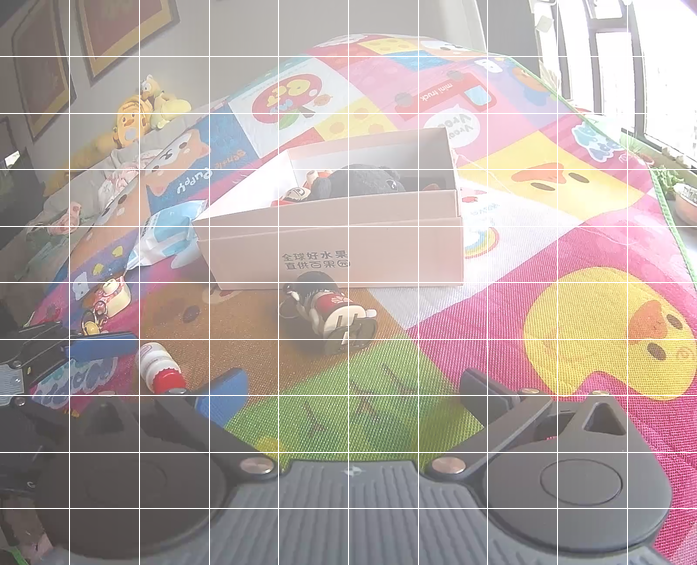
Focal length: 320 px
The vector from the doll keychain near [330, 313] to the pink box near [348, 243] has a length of 5.5 cm.
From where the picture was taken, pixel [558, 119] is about 39.3 cm away.
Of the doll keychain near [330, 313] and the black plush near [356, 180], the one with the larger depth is the black plush.
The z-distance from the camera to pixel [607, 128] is 162.3 cm.
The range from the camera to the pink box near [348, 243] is 20.6 cm.
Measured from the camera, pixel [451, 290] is 20.8 cm away.
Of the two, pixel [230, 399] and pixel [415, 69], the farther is pixel [415, 69].
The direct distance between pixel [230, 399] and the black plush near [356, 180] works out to 15.3 cm.
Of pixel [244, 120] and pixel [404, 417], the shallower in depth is pixel [404, 417].
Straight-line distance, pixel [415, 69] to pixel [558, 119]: 25.2 cm.
